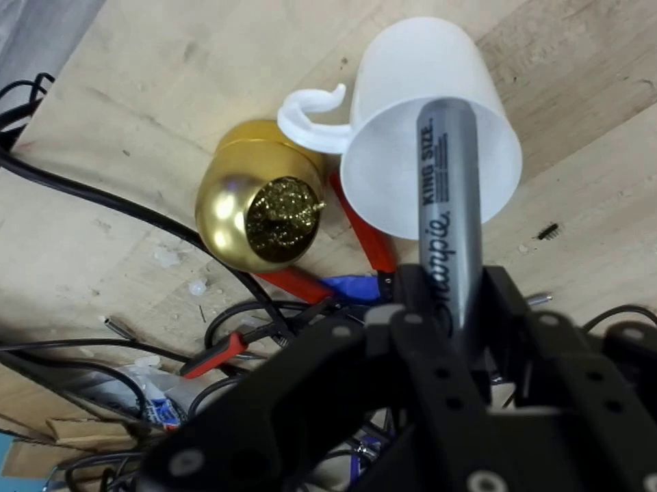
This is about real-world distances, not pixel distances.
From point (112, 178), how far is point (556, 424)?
0.302m

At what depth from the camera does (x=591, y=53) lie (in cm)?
24.1

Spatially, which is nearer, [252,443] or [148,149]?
[252,443]

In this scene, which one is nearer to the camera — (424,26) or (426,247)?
(426,247)

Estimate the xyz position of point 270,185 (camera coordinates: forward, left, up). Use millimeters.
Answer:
(253, 29, 30)

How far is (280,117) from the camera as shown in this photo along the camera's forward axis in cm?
21.2

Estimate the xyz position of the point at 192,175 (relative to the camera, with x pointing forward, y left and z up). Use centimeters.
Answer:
(31.7, 8.4, 4.4)

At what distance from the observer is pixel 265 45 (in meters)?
0.255

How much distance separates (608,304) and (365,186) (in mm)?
271

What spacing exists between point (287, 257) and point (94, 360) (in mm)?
301

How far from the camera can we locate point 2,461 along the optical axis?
0.554 meters

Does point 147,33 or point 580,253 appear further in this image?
point 580,253

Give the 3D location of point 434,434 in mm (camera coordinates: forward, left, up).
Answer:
(79, -17, -30)

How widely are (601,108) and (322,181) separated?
0.157 metres

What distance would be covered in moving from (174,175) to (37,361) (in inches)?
10.76

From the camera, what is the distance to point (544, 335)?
0.117 metres

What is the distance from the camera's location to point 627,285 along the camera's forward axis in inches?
14.14

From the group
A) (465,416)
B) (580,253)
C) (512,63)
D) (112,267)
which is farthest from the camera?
(112,267)

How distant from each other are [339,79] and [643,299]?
28.8 cm

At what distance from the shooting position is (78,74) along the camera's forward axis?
0.275m

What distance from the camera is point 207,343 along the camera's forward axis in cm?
44.3

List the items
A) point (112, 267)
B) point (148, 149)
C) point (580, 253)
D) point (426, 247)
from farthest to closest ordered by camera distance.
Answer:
point (112, 267) → point (580, 253) → point (148, 149) → point (426, 247)

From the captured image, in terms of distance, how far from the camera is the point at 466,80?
0.607ft
